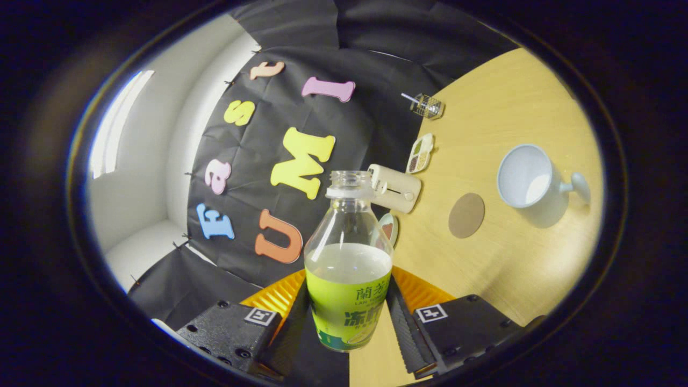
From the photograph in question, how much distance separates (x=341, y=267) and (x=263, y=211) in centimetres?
92.5

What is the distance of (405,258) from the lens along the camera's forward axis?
1.615ft

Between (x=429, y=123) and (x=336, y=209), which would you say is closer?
(x=336, y=209)

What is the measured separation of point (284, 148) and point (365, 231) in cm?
86.7

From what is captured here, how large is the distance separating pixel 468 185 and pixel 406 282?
0.340m

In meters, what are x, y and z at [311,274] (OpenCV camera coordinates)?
(-0.025, 0.059, 0.102)

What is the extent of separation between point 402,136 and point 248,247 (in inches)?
45.35

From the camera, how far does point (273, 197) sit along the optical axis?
2.863ft

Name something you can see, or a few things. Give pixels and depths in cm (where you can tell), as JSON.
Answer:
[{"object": "bottle", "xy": [348, 269], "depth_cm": 9.6}, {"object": "empty white cup", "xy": [529, 178]}]

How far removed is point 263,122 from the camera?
0.823 m

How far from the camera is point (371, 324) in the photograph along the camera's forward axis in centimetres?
10.5

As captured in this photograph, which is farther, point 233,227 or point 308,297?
point 233,227

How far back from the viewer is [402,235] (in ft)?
1.978

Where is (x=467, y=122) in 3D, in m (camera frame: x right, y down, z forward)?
(0.360, -0.261, 0.383)

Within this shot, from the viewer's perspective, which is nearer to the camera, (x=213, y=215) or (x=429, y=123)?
(x=429, y=123)

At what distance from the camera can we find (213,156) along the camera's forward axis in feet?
2.863

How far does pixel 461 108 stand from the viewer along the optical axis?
0.423 m

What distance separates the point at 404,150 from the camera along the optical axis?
0.772 meters
